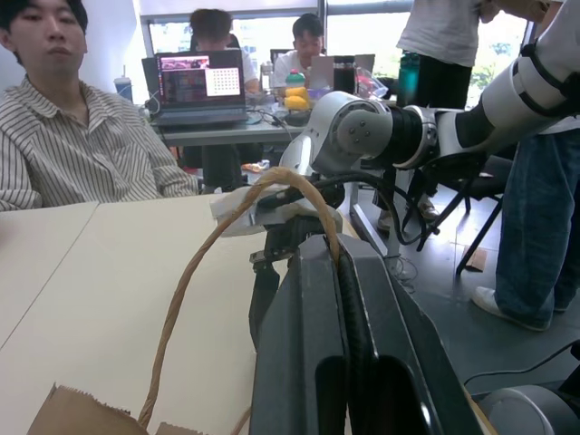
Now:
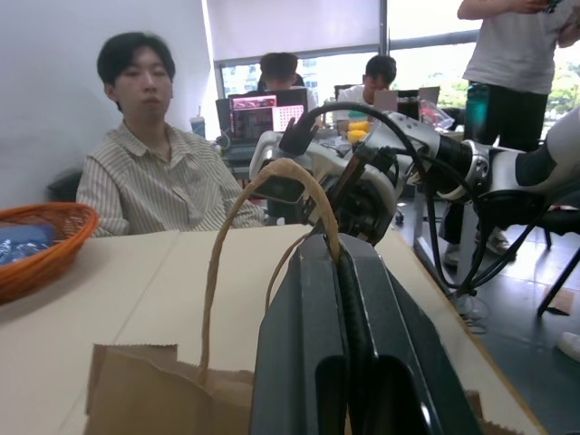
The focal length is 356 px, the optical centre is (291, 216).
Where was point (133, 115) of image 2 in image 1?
[38, 69]
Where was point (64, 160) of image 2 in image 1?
out of view
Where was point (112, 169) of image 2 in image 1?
[15, 132]
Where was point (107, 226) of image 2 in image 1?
[12, 198]
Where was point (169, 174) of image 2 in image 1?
[88, 139]
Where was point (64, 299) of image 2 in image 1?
out of view
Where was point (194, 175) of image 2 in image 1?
[118, 141]
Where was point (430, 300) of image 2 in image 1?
hidden
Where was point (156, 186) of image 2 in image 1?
[73, 152]
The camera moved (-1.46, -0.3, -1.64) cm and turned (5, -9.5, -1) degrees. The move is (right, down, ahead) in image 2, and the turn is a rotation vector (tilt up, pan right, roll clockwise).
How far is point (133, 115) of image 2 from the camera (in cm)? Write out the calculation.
Same point in image 1: (38, 69)
Lens distortion: too large to triangulate
Estimated depth ≈ 90.1 cm
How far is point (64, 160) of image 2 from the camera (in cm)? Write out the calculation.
Same point in image 1: out of view, so can't triangulate
Estimated depth ≈ 87.7 cm
